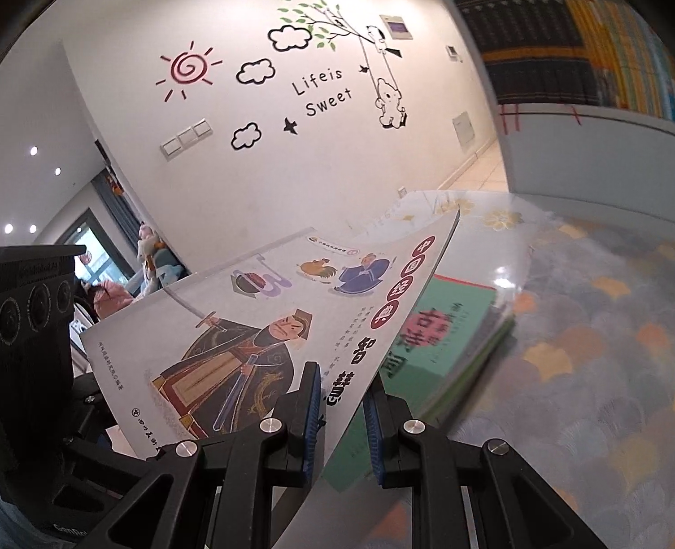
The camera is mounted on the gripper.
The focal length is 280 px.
Of the spot at (x=168, y=217) and the spot at (x=184, y=386), the shallower in depth is the spot at (x=184, y=386).
The camera depth at the spot at (x=313, y=398) is 3.6 in.
The range from the camera to the spot at (x=399, y=310) is 4.9 in.
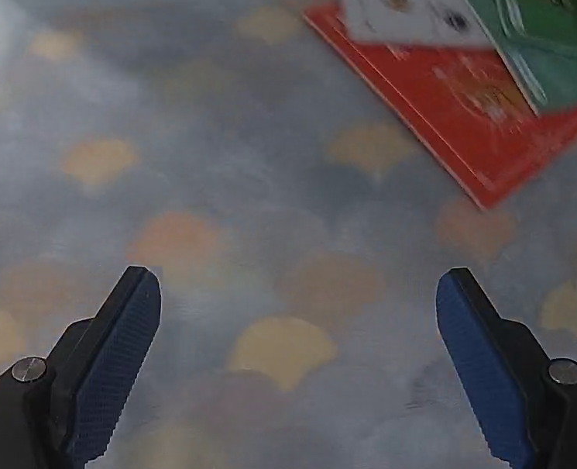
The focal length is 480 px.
Of the spot at (x=228, y=49) and the spot at (x=425, y=295), the shallower in depth is the spot at (x=425, y=295).
The camera depth at the spot at (x=378, y=117) is 12.8 in.
The range from the camera to the spot at (x=9, y=275) is 10.8 in.
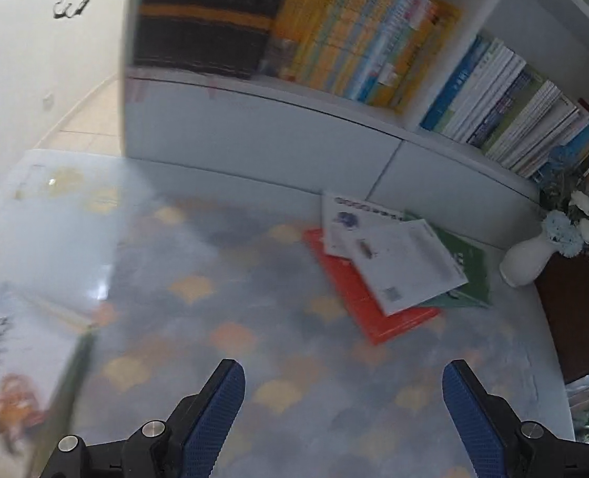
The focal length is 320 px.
Of the spot at (x=183, y=149) and the spot at (x=242, y=354), the shallower in depth is the spot at (x=242, y=354).
The camera depth at the spot at (x=587, y=262) is 20.3 in.
The range from the camera to the spot at (x=412, y=64) is 17.4 in.
